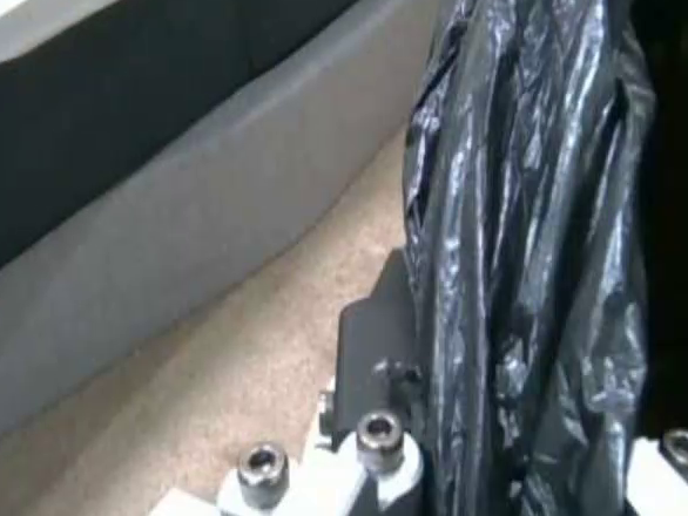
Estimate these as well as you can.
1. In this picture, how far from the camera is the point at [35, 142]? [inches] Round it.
19 inches.
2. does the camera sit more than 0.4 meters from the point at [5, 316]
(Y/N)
Y.
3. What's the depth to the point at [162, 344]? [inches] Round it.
26 inches.
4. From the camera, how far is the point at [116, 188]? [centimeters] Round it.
58 centimeters.
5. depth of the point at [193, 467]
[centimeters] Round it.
54 centimeters.
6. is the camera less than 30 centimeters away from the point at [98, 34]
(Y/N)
N.
